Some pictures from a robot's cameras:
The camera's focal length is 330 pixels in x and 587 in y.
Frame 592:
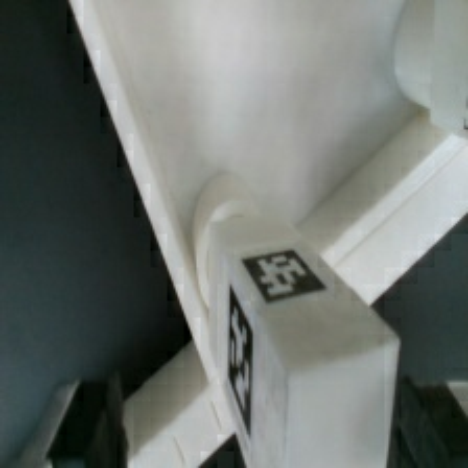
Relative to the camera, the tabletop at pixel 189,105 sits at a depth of 15.3 cm.
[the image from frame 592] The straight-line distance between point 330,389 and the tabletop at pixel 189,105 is 10.6 cm.
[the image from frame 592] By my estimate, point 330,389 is 7.1 cm from the camera.
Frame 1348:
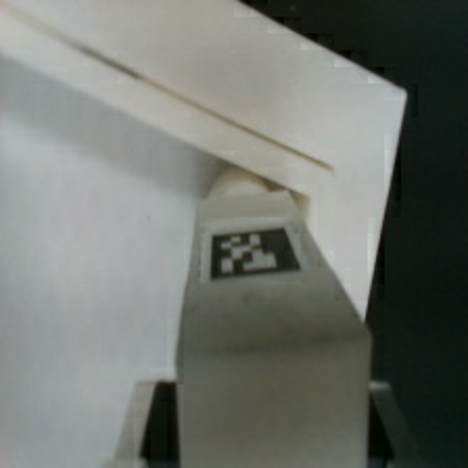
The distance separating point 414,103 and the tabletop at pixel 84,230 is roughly 14.4 cm.
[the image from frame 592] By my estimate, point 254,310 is 8.5 cm from the camera.
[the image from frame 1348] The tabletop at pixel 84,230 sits 13.8 cm from the camera.
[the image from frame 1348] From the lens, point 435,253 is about 15.4 cm away.
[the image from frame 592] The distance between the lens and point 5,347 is 16.1 cm.
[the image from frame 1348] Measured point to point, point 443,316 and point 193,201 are 12.3 cm apart.
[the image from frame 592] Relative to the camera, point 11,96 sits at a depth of 14.0 cm.
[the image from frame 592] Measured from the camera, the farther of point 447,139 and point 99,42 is point 447,139.
